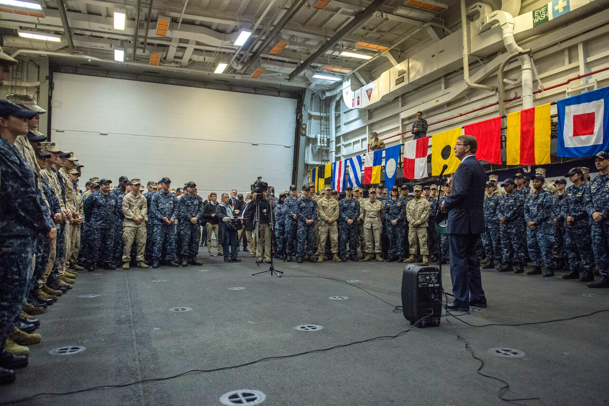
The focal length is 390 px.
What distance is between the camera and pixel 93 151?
46.3ft

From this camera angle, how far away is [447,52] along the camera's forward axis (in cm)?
1059

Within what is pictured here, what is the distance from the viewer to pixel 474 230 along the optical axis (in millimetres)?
3490

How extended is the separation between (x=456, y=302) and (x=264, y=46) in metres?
10.7

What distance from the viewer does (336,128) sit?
17031 mm

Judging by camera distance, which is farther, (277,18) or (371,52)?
(371,52)

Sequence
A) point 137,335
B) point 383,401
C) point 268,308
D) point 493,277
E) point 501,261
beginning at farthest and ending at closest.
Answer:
point 501,261
point 493,277
point 268,308
point 137,335
point 383,401

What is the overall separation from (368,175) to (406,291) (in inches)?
366

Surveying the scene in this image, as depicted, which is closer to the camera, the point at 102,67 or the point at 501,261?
the point at 501,261

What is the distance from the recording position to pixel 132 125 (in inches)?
579

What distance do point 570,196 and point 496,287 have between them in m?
2.05

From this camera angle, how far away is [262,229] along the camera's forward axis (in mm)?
8086

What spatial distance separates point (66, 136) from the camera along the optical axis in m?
13.8

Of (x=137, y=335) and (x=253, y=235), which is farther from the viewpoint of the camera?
(x=253, y=235)

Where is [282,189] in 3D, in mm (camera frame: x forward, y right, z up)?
(16906, -939, 578)

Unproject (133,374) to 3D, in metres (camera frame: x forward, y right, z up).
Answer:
(2.08, -0.91, -0.92)

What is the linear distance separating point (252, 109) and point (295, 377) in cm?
1525

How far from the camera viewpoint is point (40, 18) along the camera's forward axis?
35.8 ft

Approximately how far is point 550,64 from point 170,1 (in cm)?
972

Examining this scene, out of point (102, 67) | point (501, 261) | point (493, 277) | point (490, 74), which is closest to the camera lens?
point (493, 277)

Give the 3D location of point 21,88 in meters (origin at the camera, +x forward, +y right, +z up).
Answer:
(13.11, -9.53, 3.84)

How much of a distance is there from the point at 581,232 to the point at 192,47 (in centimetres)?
1183

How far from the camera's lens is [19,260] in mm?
2102
